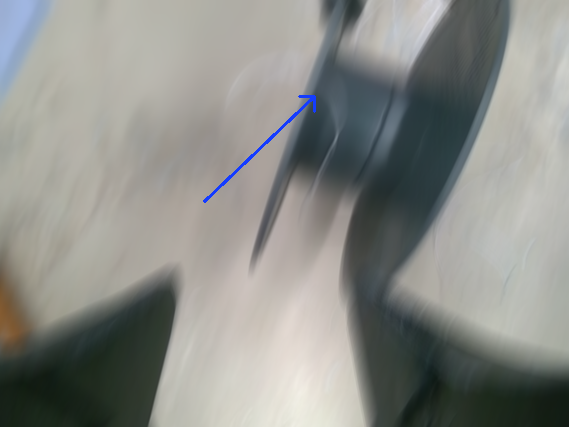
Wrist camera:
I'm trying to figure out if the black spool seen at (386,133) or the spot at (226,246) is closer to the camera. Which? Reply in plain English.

The black spool seen at (386,133) is the nearer one.

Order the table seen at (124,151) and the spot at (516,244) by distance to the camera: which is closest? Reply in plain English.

The spot at (516,244) is nearer.

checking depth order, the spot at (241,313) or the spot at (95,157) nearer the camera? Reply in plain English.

The spot at (241,313) is the nearer one.

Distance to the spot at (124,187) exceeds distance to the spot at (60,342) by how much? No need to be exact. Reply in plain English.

Roughly 34 cm farther from the camera.

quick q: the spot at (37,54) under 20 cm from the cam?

Nope.

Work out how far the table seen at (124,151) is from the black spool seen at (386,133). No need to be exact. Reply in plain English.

approx 32 cm

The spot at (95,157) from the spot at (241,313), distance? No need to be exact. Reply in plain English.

Just about 24 cm.

